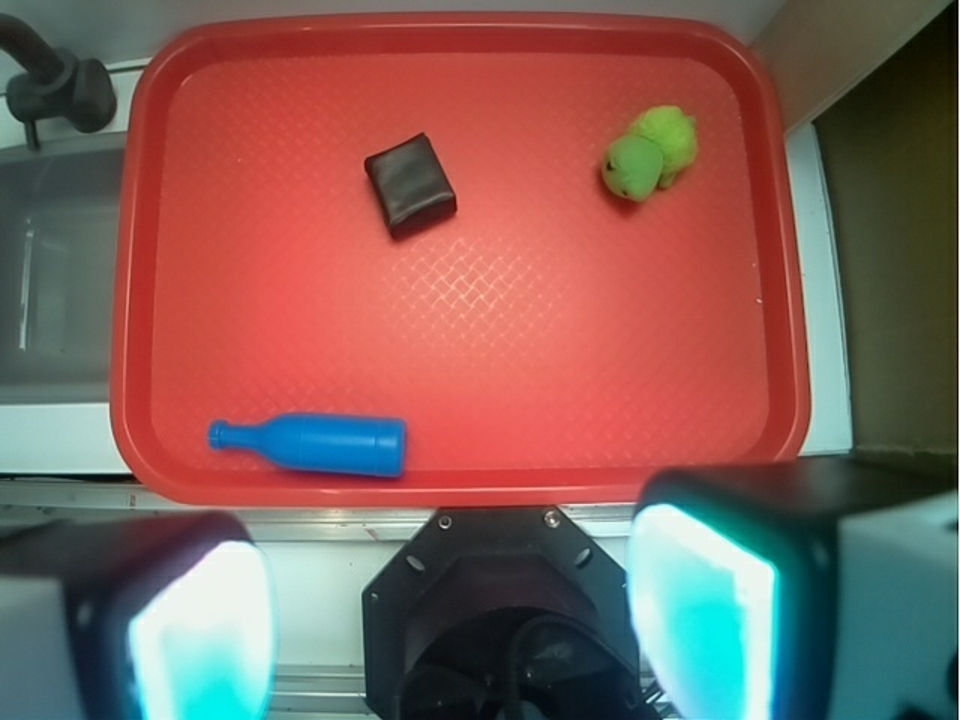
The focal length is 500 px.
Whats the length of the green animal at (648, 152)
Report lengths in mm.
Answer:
65 millimeters
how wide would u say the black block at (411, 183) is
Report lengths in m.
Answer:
0.041 meters
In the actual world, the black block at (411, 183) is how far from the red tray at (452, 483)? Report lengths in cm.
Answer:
17.3 centimeters
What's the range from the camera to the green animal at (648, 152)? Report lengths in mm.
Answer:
279 millimeters
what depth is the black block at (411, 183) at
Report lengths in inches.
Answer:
11.2 inches
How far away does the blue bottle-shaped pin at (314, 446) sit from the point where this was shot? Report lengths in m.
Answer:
0.270 meters
